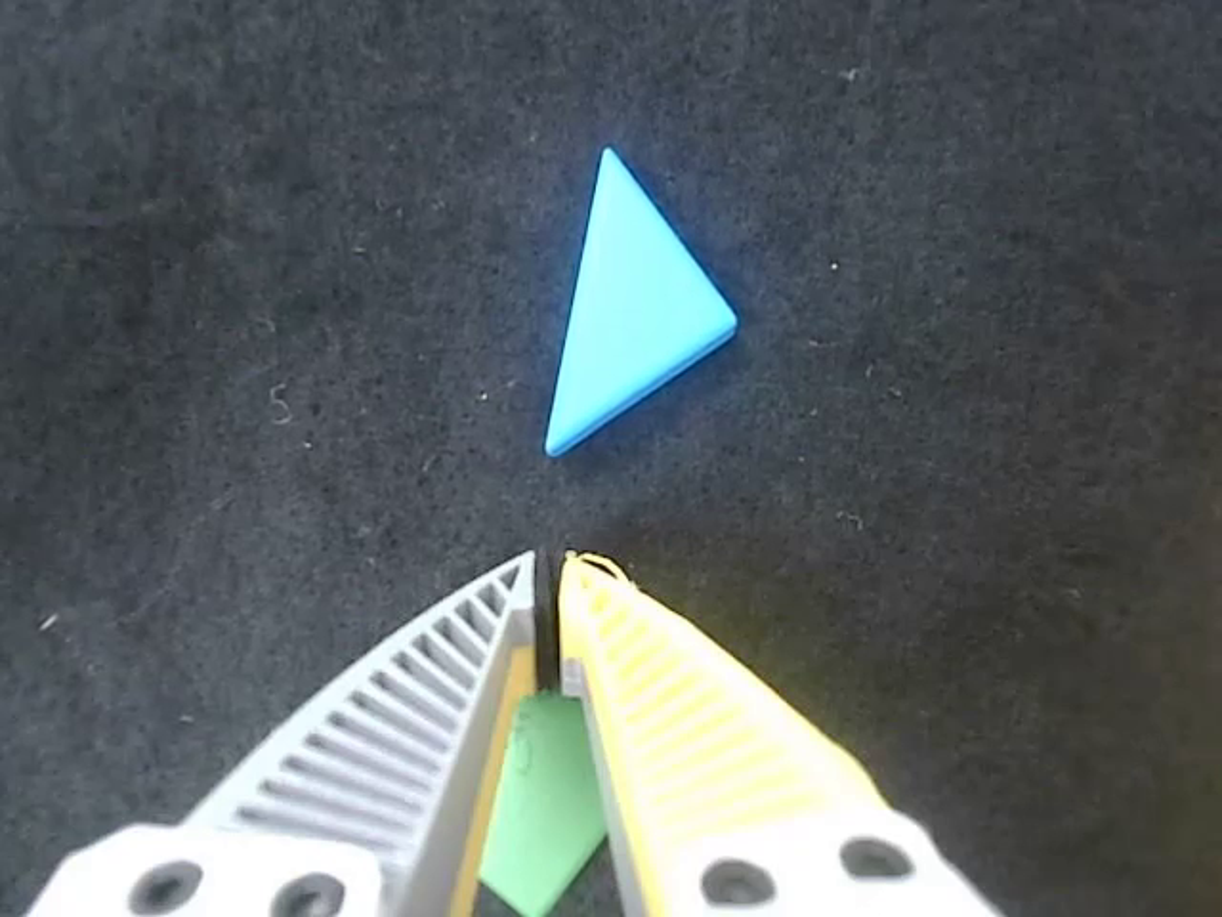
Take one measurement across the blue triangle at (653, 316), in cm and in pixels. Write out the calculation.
True size ≈ 2.4 cm
Edge pixels: (571, 300), (734, 332)
Size in pixels = √((734 - 571)² + (332 - 300)²) = 166 px
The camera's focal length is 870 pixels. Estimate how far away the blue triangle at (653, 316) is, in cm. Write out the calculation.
Distance = focal length · true size / size in pixels = 870 · 2.4 / 166 = 12.6 cm
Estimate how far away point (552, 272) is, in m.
0.137
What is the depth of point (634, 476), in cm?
13.3
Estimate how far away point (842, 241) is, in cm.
13.3
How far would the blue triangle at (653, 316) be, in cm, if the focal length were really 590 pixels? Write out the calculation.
Distance = focal length · true size / size in pixels = 590 · 2.4 / 166 = 8.5 cm
